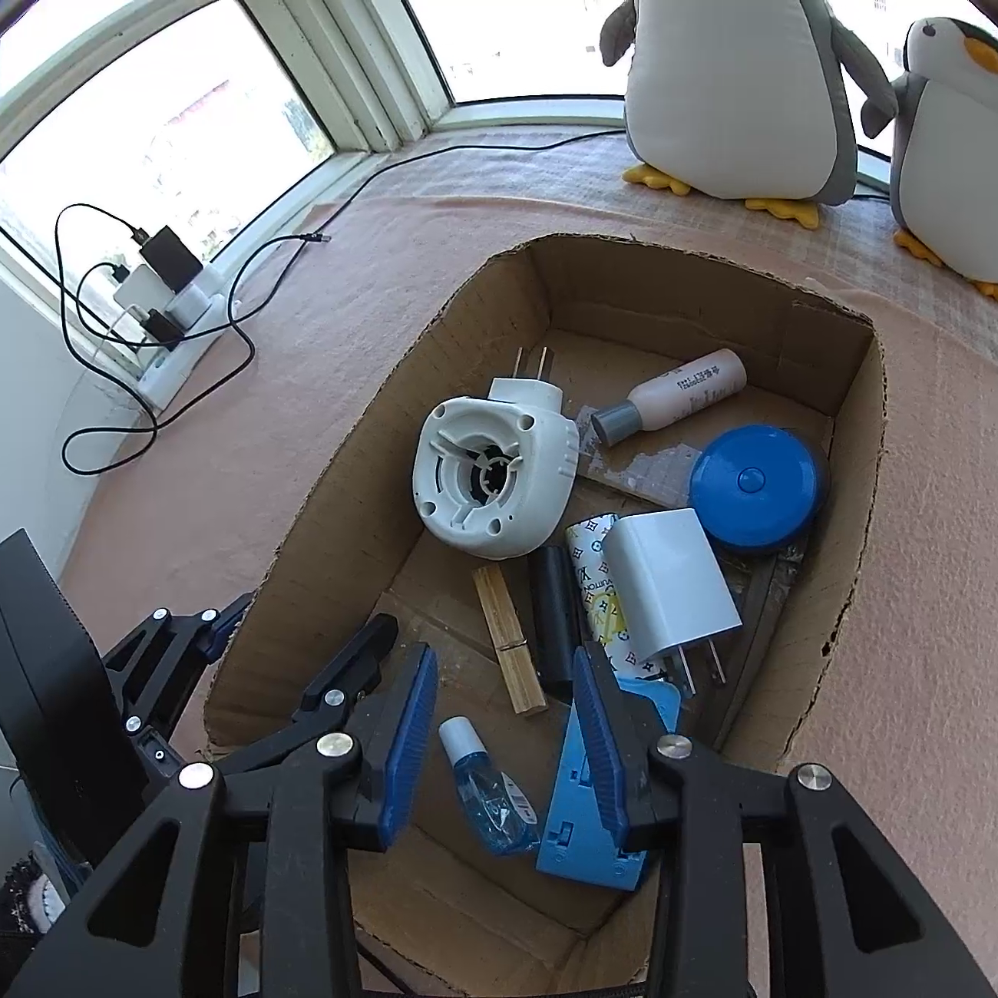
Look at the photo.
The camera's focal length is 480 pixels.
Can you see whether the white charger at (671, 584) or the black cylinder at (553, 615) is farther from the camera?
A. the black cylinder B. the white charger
A. the black cylinder
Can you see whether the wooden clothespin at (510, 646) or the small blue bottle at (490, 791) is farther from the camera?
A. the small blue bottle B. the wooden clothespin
B. the wooden clothespin
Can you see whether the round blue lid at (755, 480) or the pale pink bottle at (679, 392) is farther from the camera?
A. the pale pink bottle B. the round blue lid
A. the pale pink bottle
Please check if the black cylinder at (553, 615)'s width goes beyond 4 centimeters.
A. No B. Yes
A. No
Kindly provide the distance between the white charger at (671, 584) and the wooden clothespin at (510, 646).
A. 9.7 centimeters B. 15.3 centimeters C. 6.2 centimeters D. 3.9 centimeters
C. 6.2 centimeters
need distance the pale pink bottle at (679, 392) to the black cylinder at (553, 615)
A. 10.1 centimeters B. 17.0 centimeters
A. 10.1 centimeters
